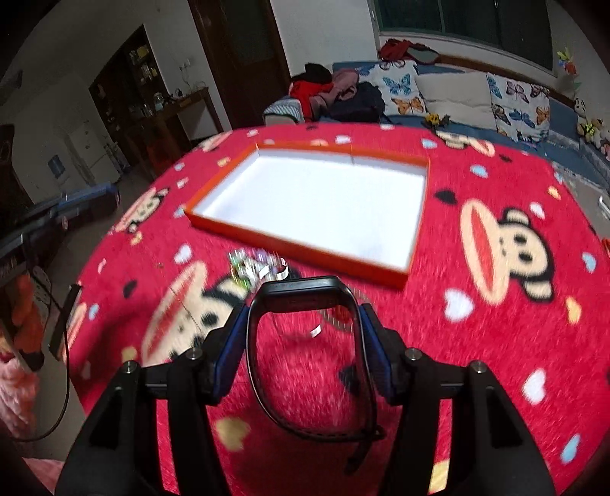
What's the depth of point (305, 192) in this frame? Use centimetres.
30.9 centimetres.
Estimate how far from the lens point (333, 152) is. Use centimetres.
33.4 centimetres from the camera.
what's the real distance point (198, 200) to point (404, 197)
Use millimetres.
That's roughly 287 millimetres.
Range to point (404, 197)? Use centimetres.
Estimated at 27.0 centimetres.
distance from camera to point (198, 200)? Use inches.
Estimated at 12.4 inches.
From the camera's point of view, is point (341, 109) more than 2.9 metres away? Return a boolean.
false
